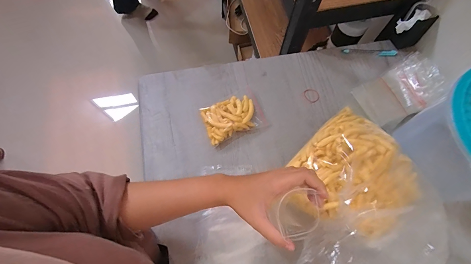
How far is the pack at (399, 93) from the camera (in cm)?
53.5
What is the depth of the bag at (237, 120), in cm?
51.1
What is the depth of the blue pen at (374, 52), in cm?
60.0
